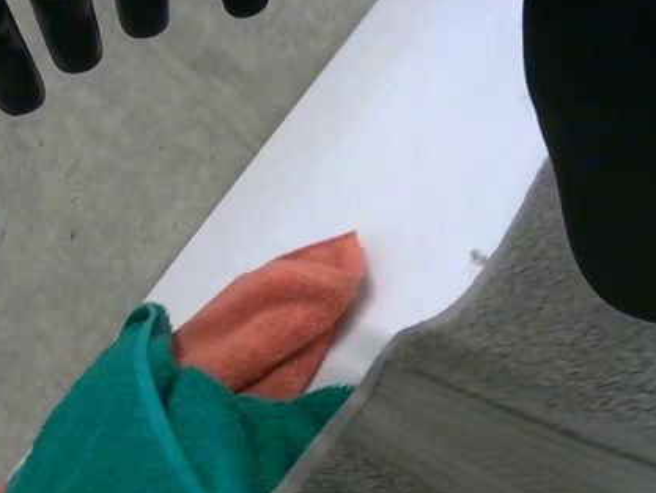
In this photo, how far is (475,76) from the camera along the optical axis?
44.1 cm

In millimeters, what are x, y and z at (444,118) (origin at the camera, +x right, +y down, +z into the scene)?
(78, -87, 431)

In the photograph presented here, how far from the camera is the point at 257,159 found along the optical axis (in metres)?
0.685

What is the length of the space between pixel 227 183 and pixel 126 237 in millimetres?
128

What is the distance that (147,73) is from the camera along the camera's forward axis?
63.0cm

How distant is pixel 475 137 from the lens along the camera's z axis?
1.269ft

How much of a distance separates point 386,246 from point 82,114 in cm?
38.3

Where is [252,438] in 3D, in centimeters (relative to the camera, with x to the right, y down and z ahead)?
(-3.2, 8.2, 26.1)

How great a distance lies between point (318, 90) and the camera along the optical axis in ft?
2.277

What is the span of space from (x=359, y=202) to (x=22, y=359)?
0.386 meters

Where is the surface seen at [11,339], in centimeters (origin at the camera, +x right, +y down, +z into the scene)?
(-31.2, 9.2, 57.8)

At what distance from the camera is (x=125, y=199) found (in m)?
0.628

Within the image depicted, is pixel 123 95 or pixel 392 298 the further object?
pixel 123 95

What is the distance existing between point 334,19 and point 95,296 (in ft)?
1.394

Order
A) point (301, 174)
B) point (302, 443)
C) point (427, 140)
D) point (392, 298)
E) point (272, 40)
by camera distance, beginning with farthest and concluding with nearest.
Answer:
1. point (272, 40)
2. point (301, 174)
3. point (427, 140)
4. point (392, 298)
5. point (302, 443)

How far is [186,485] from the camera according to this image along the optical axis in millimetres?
251

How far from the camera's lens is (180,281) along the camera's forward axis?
1.965ft

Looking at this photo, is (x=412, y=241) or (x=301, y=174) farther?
(x=301, y=174)

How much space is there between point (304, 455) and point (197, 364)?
0.122 metres

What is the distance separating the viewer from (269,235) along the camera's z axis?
0.509 m

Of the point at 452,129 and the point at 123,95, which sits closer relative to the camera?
the point at 452,129

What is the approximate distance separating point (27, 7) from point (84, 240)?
23.0cm

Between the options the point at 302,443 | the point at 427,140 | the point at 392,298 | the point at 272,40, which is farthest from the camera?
the point at 272,40
